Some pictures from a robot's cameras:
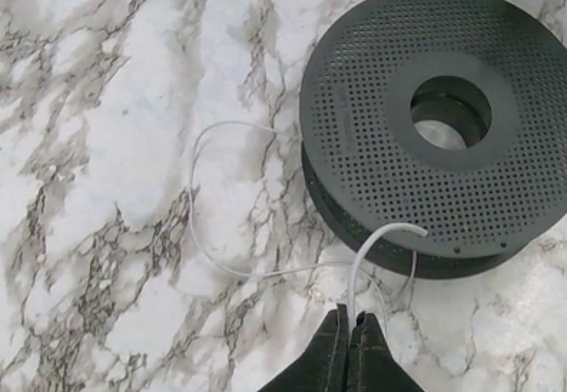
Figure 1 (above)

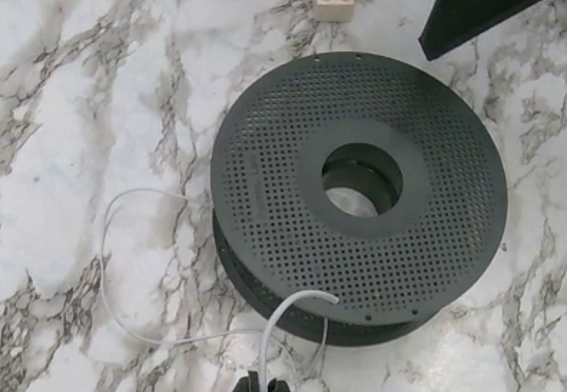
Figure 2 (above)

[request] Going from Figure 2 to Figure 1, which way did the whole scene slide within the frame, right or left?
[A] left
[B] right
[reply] [B]
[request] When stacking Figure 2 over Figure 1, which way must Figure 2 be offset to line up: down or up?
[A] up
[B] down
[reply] [A]
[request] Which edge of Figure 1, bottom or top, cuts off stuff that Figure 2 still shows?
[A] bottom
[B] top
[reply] [B]
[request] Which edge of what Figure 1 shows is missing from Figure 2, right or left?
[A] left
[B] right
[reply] [A]
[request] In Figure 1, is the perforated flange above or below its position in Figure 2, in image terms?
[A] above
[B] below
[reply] [A]
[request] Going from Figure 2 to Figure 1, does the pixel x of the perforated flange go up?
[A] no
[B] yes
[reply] [B]
